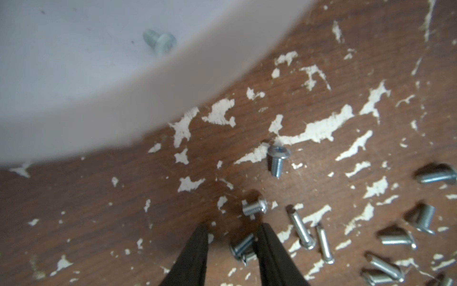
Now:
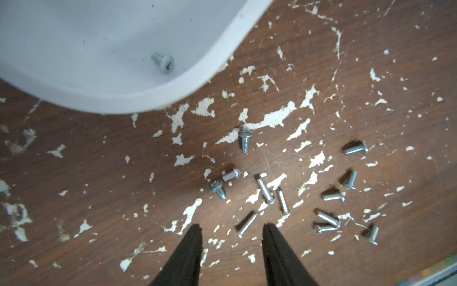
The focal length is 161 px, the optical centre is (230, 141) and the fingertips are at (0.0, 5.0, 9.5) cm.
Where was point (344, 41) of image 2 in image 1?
[438, 13]
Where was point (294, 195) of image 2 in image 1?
[339, 233]
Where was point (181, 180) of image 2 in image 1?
[186, 210]
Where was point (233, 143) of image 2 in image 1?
[259, 163]
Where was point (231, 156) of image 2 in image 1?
[256, 181]
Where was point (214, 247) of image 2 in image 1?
out of view
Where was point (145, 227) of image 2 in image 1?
[139, 267]
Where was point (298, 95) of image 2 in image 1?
[359, 96]
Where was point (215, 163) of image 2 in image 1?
[233, 189]
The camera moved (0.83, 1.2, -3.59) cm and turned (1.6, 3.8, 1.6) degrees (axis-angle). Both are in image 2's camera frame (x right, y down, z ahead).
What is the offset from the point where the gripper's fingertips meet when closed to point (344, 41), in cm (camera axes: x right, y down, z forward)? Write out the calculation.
Same point in image 1: (438, 13)
Lens distortion: small
Corrected for the turn = (438, 13) rotated by (-1.6, -3.8, -1.6) degrees = (405, 24)
Parallax in x = 405 - 344 = 61 px
Pixels from centre = 405 - 230 = 175 px
Depth = (focal length × move right - pixels from centre × move ahead) / parallax = (161 × 0.83 - 175 × (-3.59)) / 61 = (133.63 - (-628.25)) / 61 = 761.88 / 61 = 12.5 cm
Right of the camera ≈ 8.9 cm
Down from the camera ≈ -7.3 cm
From the fingertips = (right, down, depth) - fingertips = (8.9, -7.3, 12.5) - (0.0, 5.0, 9.5) = (8.9, -12.3, 3.0) cm
Between the fingers? no
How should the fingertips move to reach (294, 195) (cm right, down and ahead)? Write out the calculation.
Same point in image 1: (339, 233)
Lens distortion: small
Corrected for the turn = (339, 233) rotated by (-1.6, -3.8, -1.6) degrees = (328, 232)
Parallax in y = 232 - 195 = 37 px
Pixels from centre = 232 - 141 = 91 px
Depth = (focal length × move down - pixels from centre × move ahead) / parallax = (161 × 1.2 - 91 × (-3.59)) / 37 = (193.2 - (-326.69)) / 37 = 519.89 / 37 = 14.1 cm
Right of the camera ≈ 5.6 cm
Down from the camera ≈ 4.5 cm
From the fingertips = (right, down, depth) - fingertips = (5.6, 4.5, 14.1) - (0.0, 5.0, 9.5) = (5.6, -0.5, 4.6) cm
Between the fingers? no
